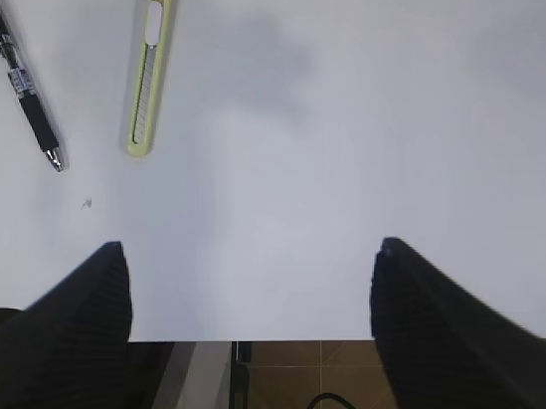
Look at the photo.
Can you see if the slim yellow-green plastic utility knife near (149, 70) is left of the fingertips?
Yep
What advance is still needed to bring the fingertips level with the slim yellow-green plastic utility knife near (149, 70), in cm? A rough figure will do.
Around 22 cm forward.
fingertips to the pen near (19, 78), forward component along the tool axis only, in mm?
Around 217 mm forward.
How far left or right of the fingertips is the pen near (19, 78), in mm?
Something like 145 mm left.
